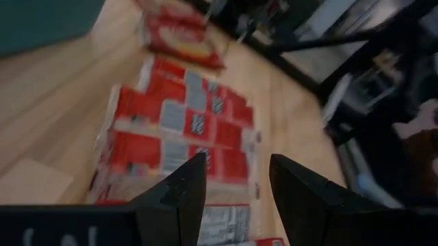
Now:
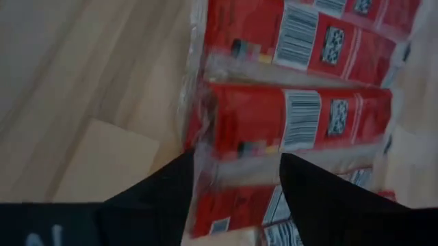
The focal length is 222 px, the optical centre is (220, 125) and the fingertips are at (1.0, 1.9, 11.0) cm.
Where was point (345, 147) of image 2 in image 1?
[217, 182]
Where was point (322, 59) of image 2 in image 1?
[191, 131]
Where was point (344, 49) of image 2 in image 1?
[206, 127]
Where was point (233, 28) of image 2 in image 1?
[133, 107]
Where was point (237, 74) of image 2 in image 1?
[135, 131]
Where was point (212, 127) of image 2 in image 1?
[111, 154]
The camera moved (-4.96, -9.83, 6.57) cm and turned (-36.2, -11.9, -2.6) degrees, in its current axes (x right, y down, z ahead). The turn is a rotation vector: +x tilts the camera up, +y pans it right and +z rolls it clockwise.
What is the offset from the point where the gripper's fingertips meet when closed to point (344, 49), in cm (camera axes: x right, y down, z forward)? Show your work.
In image 1: (206, 127)
Lens distortion: small
Corrected for the turn = (206, 127) rotated by (36.2, 11.9, 2.6) degrees = (260, -35)
Shift in x = 260 − 344 = -84 px
Pixels from centre = 260 − 220 = 40 px
Depth = (focal length × move right − pixels from centre × move ahead) / shift = (222 × (-4.96) − 40 × 6.57) / (-84) = (-1101.12 − 262.8) / (-84) = -1363.92 / (-84) = 16.2 cm
Right of the camera = (x − centre x) × depth / focal length = (344 − 220) × 16.2 / 222 = 9.0 cm
Down from the camera = (y − centre y) × depth / focal length = (49 − 125) × 16.2 / 222 = -5.5 cm
From the fingertips = (right, down, depth) − fingertips = (9.0, -5.5, 16.2) − (1.0, 1.9, 11.0) = (8.0, -7.4, 5.2) cm
If I closed now, would that point be between the fingertips? no
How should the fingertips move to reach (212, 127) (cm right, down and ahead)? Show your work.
In image 1: (111, 154)
Lens distortion: small
Corrected for the turn = (111, 154) rotated by (36.2, 11.9, 2.6) degrees = (157, 2)
Shift in y = 2 − 127 = -125 px
Pixels from centre = 2 − 125 = -123 px
Depth = (focal length × move down − pixels from centre × move ahead) / shift = (222 × (-9.83) − (-123) × 6.57) / (-125) = (-2182.26 − (-808.11)) / (-125) = -1374.15 / (-125) = 11.0 cm
Right of the camera = (x − centre x) × depth / focal length = (212 − 220) × 11.0 / 222 = -0.4 cm
Down from the camera = (y − centre y) × depth / focal length = (127 − 125) × 11.0 / 222 = 0.1 cm
From the fingertips = (right, down, depth) − fingertips = (-0.4, 0.1, 11.0) − (1.0, 1.9, 11.0) = (-1.4, -1.8, 0.0) cm
If I closed now, would that point be between the fingertips? maybe
